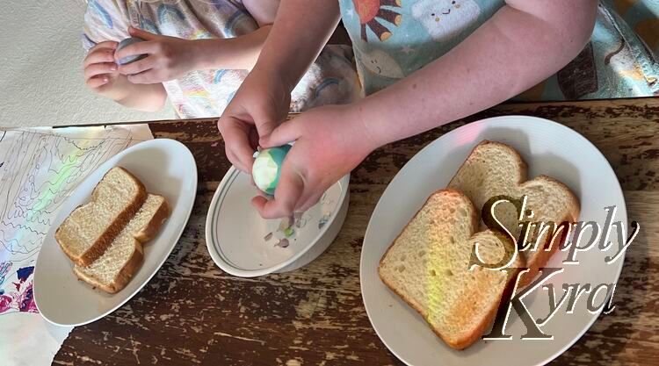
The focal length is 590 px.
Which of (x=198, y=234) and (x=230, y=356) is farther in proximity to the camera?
(x=198, y=234)

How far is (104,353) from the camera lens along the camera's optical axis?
2.22 feet

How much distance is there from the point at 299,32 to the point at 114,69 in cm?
43

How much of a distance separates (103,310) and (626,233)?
575 millimetres

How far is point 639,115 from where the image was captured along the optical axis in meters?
0.57

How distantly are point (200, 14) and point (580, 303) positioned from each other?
0.82 metres

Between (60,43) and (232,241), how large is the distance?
1637 millimetres

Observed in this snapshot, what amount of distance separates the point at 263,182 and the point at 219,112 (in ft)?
1.81

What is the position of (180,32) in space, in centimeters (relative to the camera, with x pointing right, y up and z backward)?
(-27, 27, -104)

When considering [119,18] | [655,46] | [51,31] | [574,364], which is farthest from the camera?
[51,31]

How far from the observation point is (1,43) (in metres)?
2.11

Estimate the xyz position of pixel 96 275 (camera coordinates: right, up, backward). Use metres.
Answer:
(-0.30, -0.12, -0.75)

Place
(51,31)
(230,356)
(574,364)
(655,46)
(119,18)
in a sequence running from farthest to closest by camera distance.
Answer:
(51,31) → (119,18) → (655,46) → (230,356) → (574,364)

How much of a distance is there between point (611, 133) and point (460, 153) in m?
0.14

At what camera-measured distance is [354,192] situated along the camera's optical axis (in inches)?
26.0

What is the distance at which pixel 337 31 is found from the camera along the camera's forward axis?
105 centimetres

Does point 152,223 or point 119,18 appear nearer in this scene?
point 152,223

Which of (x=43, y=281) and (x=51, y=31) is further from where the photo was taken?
(x=51, y=31)

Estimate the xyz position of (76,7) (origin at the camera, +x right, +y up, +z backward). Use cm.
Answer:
(-88, 61, -204)

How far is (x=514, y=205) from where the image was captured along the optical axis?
21.2 inches

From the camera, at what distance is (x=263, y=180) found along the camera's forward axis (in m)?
0.60

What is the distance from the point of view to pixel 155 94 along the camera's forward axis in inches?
46.8

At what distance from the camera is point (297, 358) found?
1.86ft
